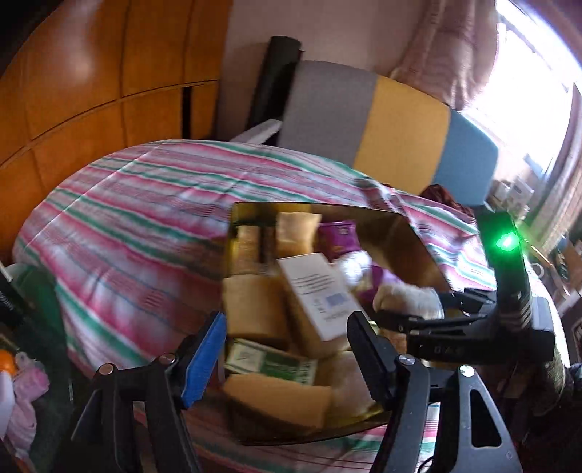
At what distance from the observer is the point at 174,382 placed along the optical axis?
0.065 m

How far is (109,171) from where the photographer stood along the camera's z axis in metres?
0.409

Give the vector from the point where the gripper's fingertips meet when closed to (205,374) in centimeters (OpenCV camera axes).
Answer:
(-3.4, 1.7, -4.8)

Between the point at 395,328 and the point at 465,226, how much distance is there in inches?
18.14

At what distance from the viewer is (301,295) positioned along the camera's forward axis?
0.194m

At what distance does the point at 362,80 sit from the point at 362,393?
3.559 ft

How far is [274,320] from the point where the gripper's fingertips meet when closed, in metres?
0.066

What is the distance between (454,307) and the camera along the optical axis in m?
0.181

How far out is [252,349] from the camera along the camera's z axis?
0.173 metres

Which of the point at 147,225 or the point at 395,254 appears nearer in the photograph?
the point at 147,225

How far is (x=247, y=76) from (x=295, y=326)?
136.3cm

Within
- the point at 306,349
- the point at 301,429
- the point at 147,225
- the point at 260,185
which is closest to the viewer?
the point at 301,429

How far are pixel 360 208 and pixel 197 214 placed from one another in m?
0.254

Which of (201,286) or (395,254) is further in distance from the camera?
(395,254)

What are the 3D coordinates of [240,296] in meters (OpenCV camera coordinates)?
(-0.043, 0.039, 0.203)

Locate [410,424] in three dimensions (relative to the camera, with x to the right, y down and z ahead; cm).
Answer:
(3.6, 4.9, 4.3)

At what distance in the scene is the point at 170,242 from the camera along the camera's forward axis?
11.34 inches

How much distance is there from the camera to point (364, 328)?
0.314 feet

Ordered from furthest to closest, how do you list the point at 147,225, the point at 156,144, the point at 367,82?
the point at 367,82 → the point at 156,144 → the point at 147,225

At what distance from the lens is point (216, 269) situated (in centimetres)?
26.9

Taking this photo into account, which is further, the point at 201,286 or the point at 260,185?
the point at 260,185

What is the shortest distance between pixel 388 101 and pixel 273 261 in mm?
951

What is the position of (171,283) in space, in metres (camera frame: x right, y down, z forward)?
(-0.136, 0.035, 0.241)

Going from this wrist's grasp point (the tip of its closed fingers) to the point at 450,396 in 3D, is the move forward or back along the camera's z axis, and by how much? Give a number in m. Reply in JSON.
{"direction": "back", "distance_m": 0.075}

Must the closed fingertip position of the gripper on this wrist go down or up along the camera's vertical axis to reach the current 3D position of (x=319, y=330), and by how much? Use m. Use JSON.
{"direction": "down", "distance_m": 0.026}

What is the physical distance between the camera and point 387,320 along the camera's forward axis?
0.577 ft

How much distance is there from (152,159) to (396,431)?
0.639 m
